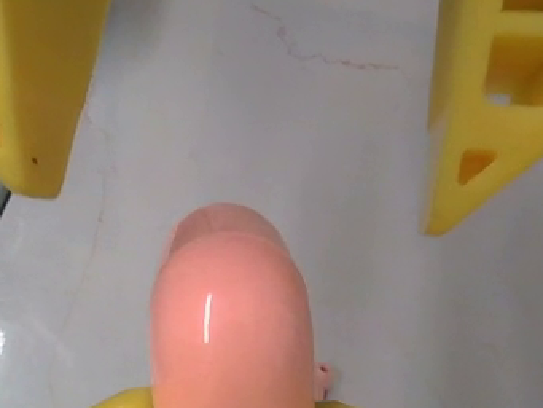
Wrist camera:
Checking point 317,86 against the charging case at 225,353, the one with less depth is the charging case at 225,353.
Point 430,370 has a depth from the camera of 33.0 cm.
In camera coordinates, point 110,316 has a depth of 31.6 cm.
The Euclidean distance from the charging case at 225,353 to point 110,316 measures 26.0 cm.
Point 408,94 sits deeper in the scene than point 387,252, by 9.6 cm.
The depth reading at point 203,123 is 41.5 cm.
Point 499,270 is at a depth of 38.0 cm.
